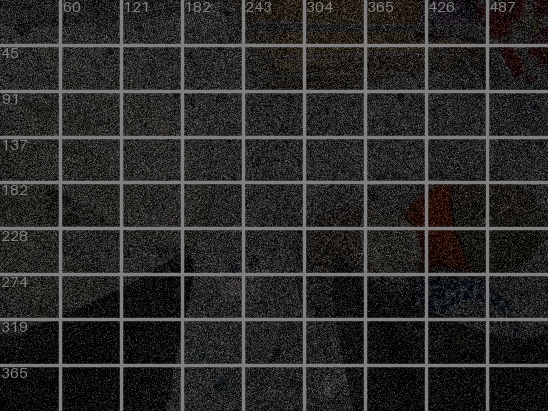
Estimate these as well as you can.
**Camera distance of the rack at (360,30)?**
383 millimeters.

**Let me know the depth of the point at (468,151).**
483 millimeters.

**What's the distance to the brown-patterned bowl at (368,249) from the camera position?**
292 millimeters.

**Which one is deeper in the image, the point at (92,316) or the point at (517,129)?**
The point at (517,129).

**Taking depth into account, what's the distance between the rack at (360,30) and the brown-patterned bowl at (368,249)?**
259 millimeters.

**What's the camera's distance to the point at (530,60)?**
432 millimeters.

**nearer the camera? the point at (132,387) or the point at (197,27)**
The point at (132,387).

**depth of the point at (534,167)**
492 millimeters.

